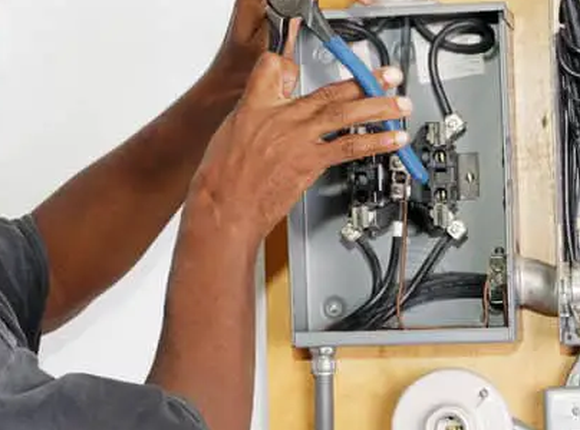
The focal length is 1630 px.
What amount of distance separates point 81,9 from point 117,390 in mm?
720

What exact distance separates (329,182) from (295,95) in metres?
0.10

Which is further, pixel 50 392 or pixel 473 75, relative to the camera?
pixel 473 75

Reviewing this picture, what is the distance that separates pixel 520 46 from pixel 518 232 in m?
0.19

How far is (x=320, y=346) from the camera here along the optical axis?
1.63m

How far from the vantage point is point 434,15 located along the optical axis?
1.60 metres

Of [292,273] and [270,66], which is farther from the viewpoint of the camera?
[292,273]

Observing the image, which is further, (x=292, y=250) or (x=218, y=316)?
(x=292, y=250)

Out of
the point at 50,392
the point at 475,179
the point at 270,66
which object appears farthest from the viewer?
the point at 475,179

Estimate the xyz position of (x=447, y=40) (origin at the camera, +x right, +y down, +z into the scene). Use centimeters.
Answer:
(16, -18, 167)

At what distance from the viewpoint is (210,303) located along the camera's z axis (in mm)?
1246

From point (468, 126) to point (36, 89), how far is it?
48cm

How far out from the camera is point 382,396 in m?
1.71

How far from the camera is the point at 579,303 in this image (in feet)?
5.34

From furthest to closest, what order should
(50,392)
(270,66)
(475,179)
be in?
(475,179)
(270,66)
(50,392)

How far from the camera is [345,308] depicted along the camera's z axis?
1679 millimetres

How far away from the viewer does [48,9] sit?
5.83 ft

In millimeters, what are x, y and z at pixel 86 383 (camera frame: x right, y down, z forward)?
(-144, 119, 1150)

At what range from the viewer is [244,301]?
49.4 inches

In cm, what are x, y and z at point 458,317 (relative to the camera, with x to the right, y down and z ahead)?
(17, 10, 166)

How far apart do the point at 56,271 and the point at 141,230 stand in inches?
3.6

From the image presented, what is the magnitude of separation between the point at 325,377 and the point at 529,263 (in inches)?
9.3

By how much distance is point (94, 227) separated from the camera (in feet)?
5.17
